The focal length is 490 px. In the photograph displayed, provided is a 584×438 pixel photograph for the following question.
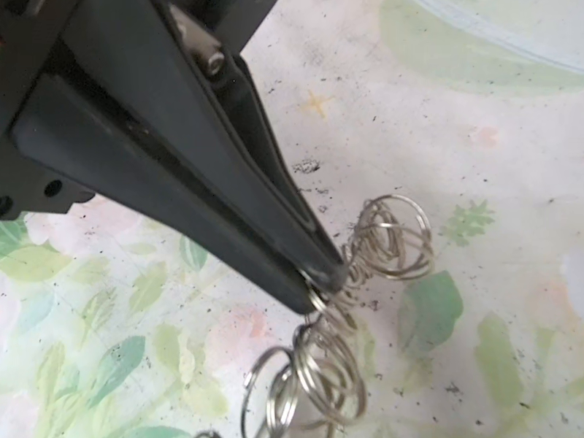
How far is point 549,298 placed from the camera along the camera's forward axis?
0.932 ft

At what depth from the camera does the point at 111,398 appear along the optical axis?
0.272 meters

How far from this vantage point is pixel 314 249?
115mm

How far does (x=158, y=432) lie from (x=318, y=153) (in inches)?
7.98

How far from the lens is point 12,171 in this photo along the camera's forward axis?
4.71 inches

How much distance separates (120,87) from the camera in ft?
0.348

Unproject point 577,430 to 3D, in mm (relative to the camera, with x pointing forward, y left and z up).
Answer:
(248, -126, -90)

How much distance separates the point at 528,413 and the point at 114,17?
24.5 centimetres

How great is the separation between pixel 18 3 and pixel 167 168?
0.052 m

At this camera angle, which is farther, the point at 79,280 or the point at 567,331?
the point at 79,280

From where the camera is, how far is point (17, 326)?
12.00 inches

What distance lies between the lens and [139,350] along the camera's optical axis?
28.7 cm

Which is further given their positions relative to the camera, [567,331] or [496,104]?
[496,104]

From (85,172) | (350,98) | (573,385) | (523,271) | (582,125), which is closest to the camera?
(85,172)

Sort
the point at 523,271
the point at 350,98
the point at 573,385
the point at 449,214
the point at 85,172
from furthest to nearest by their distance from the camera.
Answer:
the point at 350,98
the point at 449,214
the point at 523,271
the point at 573,385
the point at 85,172

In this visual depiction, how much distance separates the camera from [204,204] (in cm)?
11.1

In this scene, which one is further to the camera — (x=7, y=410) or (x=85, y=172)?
(x=7, y=410)

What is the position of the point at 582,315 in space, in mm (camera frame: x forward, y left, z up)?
(277, -142, -46)

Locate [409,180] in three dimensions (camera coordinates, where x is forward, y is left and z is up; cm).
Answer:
(33.6, -7.1, 2.2)

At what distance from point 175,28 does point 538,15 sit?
0.379m

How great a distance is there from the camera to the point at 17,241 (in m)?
0.346

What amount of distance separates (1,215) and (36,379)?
20.0 cm

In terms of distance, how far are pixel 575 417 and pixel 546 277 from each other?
2.72 inches
